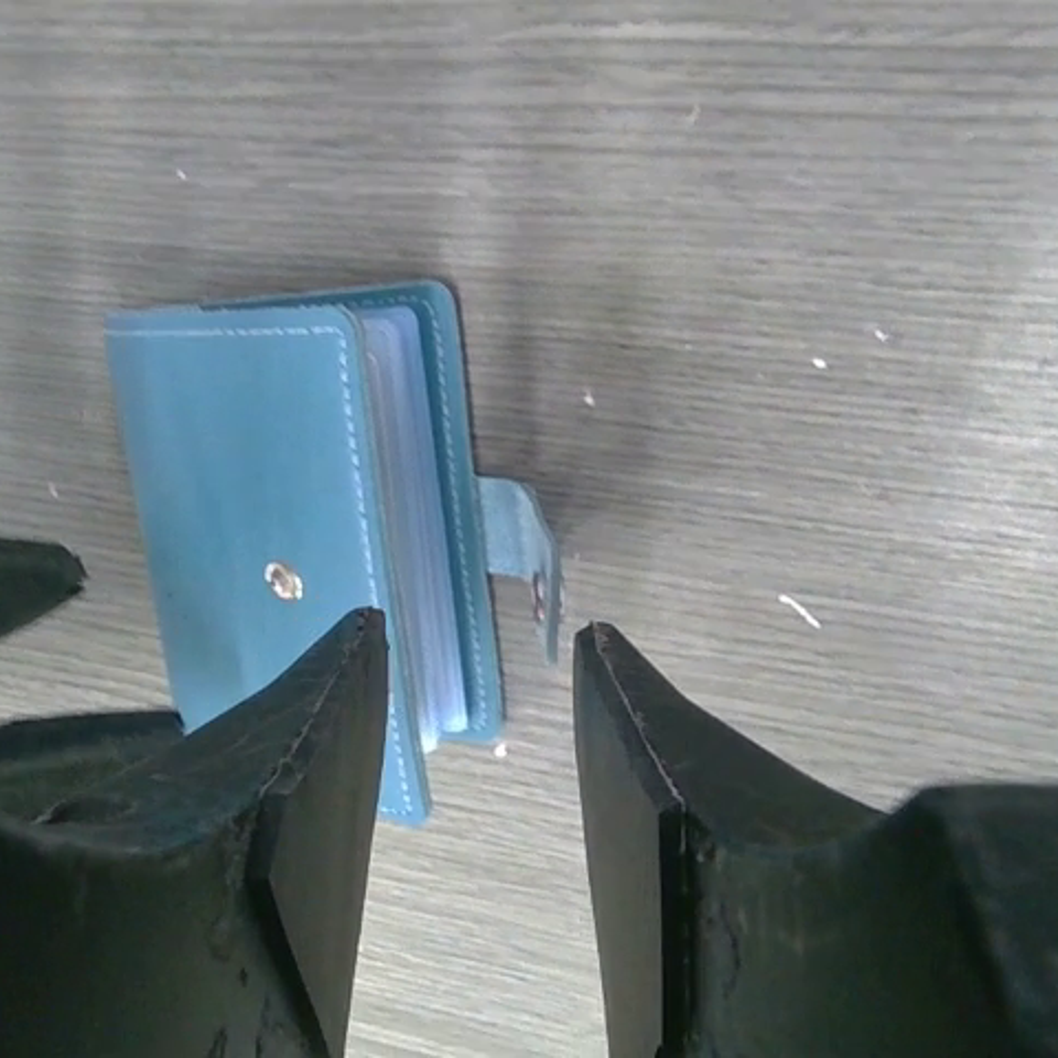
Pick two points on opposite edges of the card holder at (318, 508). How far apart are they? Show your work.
True size ≈ 8.5 cm
Edges: (153, 589), (541, 514)
Size in pixels = √((541 - 153)² + (589 - 514)²) = 395 px
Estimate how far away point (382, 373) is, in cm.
17.8
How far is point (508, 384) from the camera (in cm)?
19.9
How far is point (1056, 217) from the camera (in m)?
0.164
